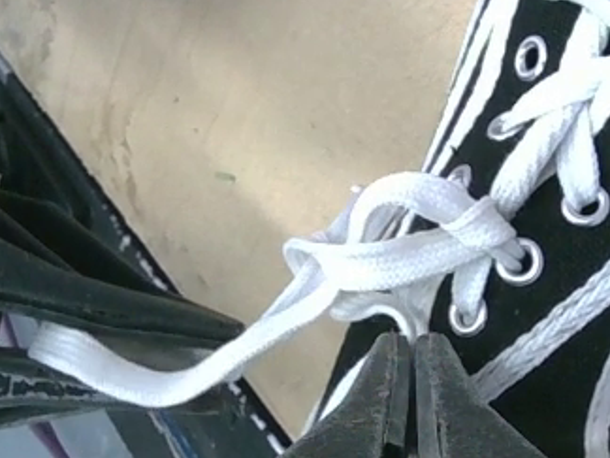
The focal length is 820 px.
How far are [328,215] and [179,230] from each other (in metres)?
0.12

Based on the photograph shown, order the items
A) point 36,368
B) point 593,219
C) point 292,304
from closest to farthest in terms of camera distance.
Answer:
point 593,219
point 292,304
point 36,368

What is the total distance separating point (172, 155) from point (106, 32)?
0.261 ft

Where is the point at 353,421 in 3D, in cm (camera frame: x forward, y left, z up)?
(9.9, -0.6, -2.3)

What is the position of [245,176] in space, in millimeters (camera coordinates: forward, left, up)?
(335, 23, 21)

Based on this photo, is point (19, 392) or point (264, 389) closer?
point (19, 392)

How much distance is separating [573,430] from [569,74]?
0.213ft

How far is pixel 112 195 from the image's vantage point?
0.44 meters

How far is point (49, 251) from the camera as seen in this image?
207 mm

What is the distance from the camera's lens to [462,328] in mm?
149

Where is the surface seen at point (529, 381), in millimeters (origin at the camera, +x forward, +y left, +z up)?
(143, -41, -28)

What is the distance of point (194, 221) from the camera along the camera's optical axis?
1.234ft

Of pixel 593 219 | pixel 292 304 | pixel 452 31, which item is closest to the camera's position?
pixel 593 219

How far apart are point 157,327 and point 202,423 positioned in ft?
0.70

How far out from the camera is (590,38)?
0.14 m

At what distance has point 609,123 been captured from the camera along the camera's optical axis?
0.14m

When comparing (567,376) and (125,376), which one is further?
(125,376)

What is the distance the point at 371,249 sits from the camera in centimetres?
14.8

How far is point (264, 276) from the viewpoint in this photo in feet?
1.10

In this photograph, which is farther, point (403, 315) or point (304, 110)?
point (304, 110)

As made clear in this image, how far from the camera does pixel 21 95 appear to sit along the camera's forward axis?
1.707ft

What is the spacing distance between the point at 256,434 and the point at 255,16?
171 millimetres

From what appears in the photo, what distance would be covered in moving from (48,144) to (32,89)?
0.04 m
